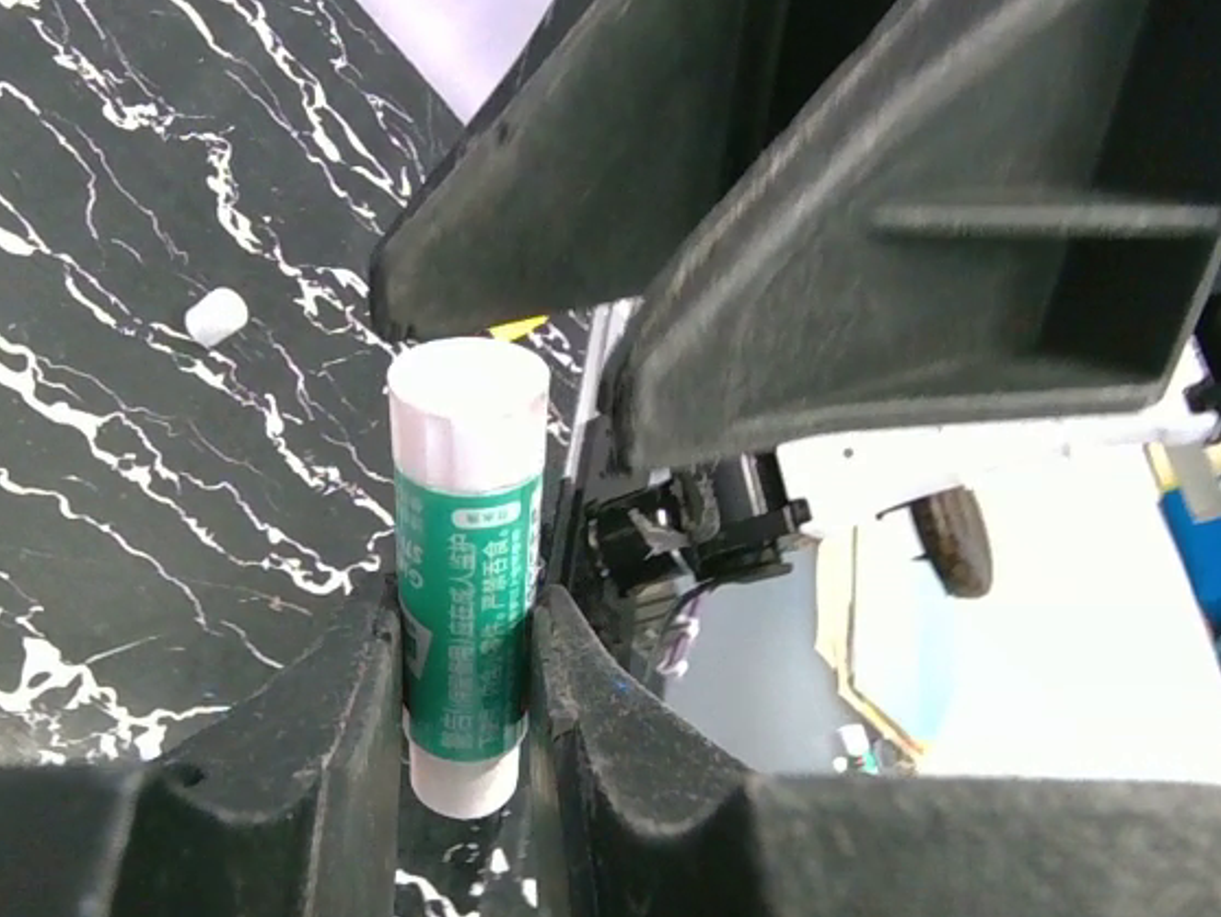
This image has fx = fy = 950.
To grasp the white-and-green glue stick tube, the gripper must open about 0.02 m.
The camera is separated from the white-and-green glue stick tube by 0.11 m.
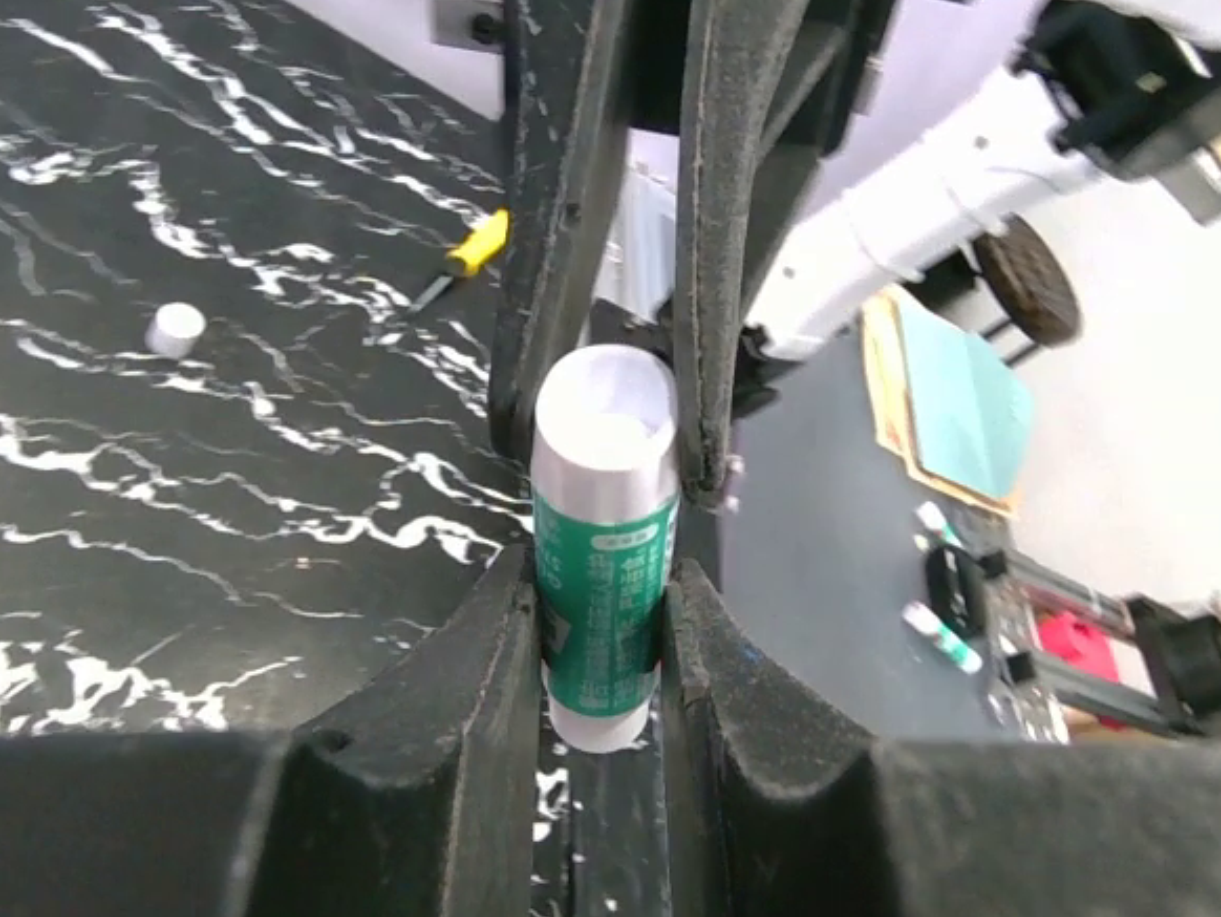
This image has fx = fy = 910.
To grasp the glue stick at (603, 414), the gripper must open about 0.02 m.
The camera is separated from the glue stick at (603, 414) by 0.11 m.
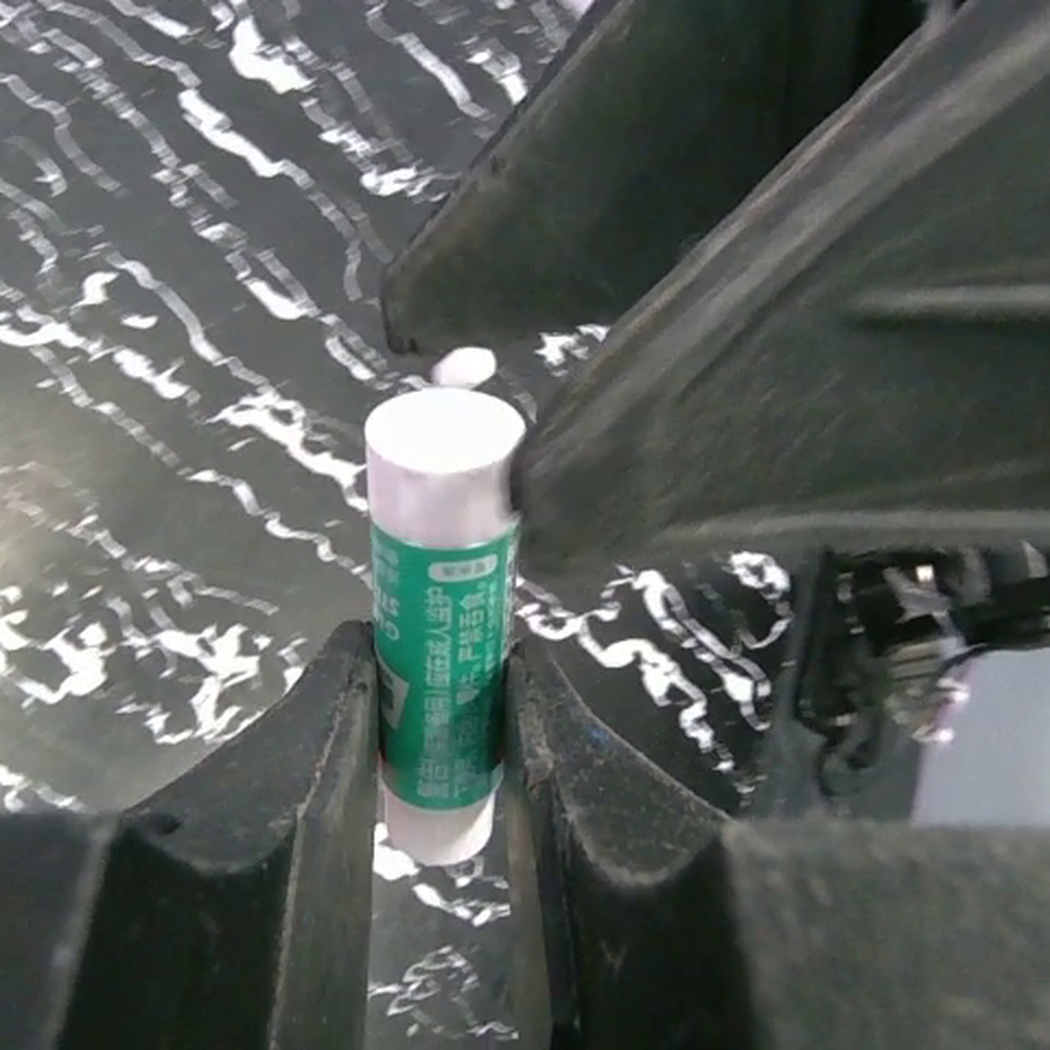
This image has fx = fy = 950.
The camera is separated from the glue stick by 0.11 m.
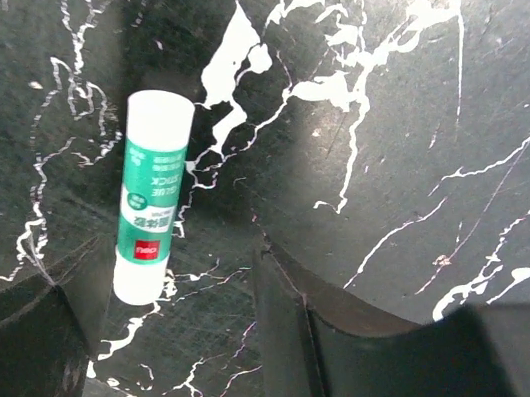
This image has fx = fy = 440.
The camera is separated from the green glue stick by 0.13 m.
